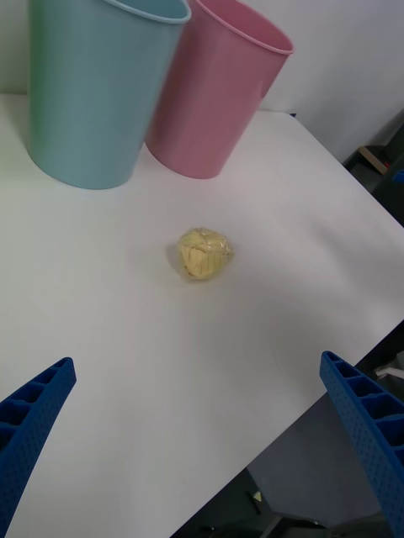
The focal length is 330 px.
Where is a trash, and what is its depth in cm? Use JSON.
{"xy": [203, 254], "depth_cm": 39.4}
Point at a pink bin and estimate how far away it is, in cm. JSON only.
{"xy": [215, 91], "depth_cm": 44.8}
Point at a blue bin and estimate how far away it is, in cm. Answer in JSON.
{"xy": [96, 85], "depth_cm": 33.8}
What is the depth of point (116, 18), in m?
0.291
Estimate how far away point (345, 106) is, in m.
1.088
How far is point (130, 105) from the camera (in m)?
0.368
